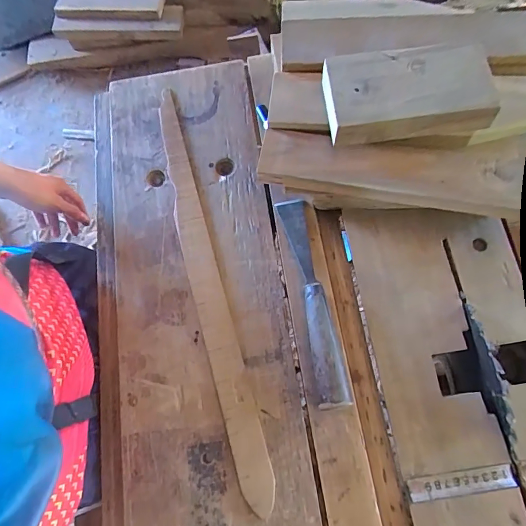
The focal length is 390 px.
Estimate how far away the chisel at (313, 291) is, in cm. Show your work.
Endpoints: (290, 200), (337, 406)
Actual span ≈ 24.4 cm
Apparent span = sqrt((337 - 290)^2 + (406 - 200)^2) = 211 px
Depth = focal length * actual span / apparent span = 390 * 24.4 / 211 = 45.1 cm
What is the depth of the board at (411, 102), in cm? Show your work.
Endpoints: (325, 105), (496, 87)
Actual span ≈ 18.8 cm
Apparent span = sqrt((496 - 325)^2 + (105 - 87)^2) = 172 px
Depth = focal length * actual span / apparent span = 390 * 18.8 / 172 = 42.6 cm
